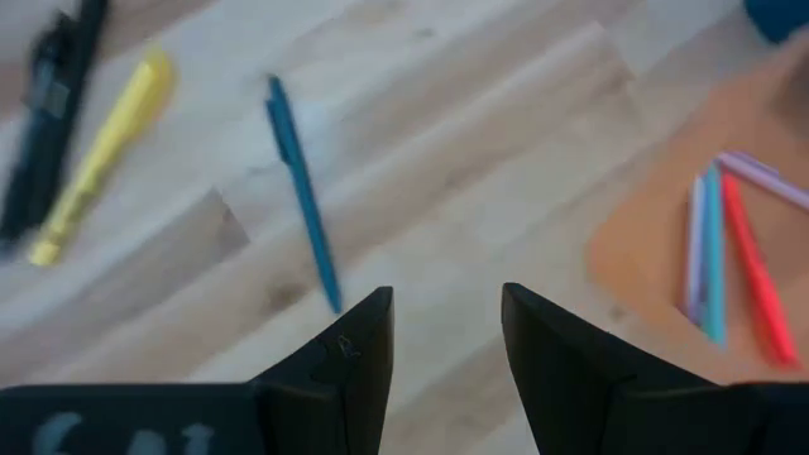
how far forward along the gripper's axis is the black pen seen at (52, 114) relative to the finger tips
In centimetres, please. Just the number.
13

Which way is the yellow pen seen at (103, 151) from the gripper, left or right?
left

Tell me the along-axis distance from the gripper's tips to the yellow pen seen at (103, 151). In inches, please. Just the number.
5

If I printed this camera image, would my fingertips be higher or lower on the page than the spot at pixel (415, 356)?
Higher.

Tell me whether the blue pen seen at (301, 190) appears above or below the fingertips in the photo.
Above.

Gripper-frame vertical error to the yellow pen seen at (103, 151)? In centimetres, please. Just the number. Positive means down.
-2

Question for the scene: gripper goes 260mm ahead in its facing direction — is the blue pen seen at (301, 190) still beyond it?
No.

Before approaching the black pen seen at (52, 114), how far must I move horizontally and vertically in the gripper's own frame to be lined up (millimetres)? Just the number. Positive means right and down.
[-207, -40]

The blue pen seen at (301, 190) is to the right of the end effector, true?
No.

